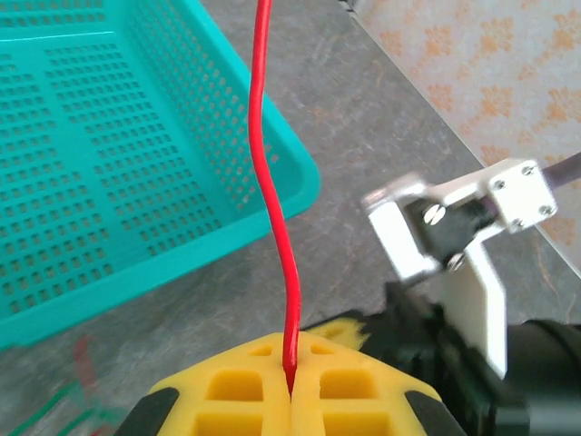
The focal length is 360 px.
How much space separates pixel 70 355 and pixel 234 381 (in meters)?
0.23

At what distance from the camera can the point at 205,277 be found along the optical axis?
1.004ft

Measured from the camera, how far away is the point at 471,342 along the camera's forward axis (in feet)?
0.43

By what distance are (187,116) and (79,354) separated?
226 millimetres

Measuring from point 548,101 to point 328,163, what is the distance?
349 millimetres

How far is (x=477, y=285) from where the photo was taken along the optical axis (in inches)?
4.92

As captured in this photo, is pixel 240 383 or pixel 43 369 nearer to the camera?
pixel 240 383

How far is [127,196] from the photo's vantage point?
1.027ft

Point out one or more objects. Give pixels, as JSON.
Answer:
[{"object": "red cable", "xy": [273, 201]}]

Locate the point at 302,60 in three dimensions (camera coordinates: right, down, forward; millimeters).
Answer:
(23, -221, 497)

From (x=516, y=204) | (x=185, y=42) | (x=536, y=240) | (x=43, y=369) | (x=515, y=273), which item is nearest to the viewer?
(x=516, y=204)

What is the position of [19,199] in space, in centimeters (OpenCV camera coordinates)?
(-21.3, -1.6, 28.2)

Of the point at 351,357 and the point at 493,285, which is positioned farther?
the point at 493,285

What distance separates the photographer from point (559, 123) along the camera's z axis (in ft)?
1.64

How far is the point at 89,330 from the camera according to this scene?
259mm

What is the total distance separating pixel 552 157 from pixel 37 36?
2.203 feet

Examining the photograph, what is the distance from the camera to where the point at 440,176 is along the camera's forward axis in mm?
475

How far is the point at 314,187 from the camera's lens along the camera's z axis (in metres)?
0.25
